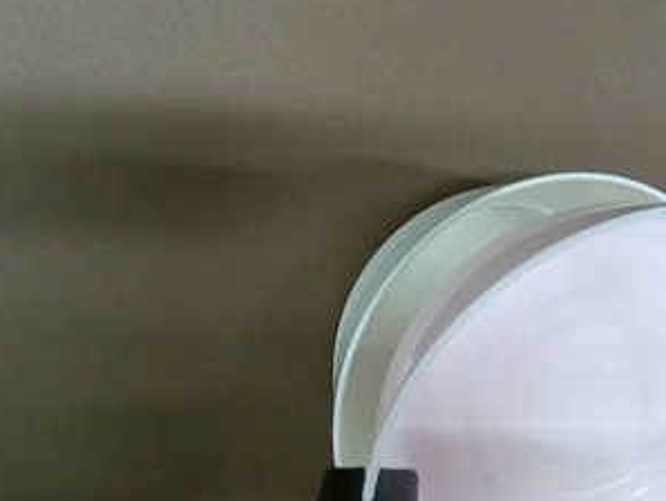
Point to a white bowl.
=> (396,291)
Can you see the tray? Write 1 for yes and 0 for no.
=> 0
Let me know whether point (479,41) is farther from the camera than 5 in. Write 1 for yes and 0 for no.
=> 1
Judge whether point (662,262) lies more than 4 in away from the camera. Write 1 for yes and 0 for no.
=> 1
